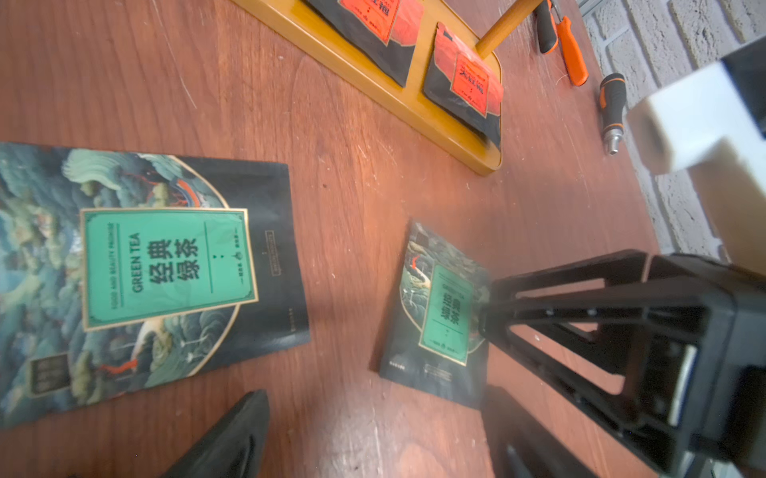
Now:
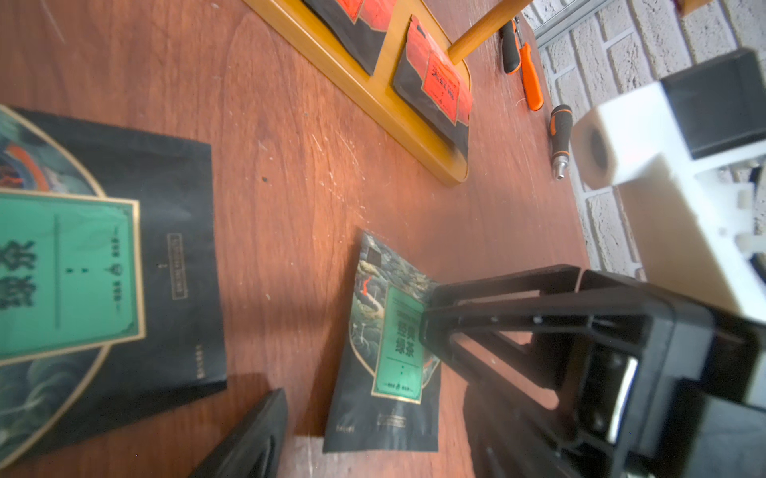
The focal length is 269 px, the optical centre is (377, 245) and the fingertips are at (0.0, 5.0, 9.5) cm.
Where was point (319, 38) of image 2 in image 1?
[359, 65]
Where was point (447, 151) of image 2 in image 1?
[479, 142]
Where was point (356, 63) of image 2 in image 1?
[390, 79]
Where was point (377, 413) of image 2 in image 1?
[424, 362]
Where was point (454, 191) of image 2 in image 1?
[489, 179]
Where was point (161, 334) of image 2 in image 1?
[267, 299]
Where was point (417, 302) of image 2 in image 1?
[464, 281]
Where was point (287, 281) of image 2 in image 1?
[346, 264]
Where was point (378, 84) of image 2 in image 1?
[410, 93]
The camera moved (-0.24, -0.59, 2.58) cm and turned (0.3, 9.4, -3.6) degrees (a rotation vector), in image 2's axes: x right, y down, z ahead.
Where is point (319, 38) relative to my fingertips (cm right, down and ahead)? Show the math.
Same point in image 1: (359, 65)
Lens distortion: small
Without the rotation = (359, 65) rotated by (-0.3, -9.4, 3.6) degrees = (326, 61)
Disparity in y = 61 - 38 = 23 px
Pixels from centre = 61 - 245 = -184 px
Depth = (focal length * move down - pixels from centre * move ahead) / disparity = (269 * (-0.59) - (-184) * 2.58) / 23 = (-158.71 - (-474.72)) / 23 = 316.01 / 23 = 13.7 cm
Right of the camera ~ -2.9 cm
Down from the camera ~ -10.0 cm
Offset = (right, down, depth) - fingertips = (-2.9, -10.0, 13.7) - (0.0, 5.0, 9.5) = (-2.9, -15.0, 4.2) cm
Between the fingers? no
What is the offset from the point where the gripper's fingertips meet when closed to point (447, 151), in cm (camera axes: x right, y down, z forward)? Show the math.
Same point in image 1: (479, 142)
Lens distortion: small, but non-square pixels can throw off triangulation
Depth ~ 20.1 cm
Right of the camera ~ 5.3 cm
Down from the camera ~ -6.7 cm
Offset = (right, down, depth) - fingertips = (5.3, -6.7, 20.1) - (0.0, 5.0, 9.5) = (5.3, -11.7, 10.6) cm
Between the fingers? no
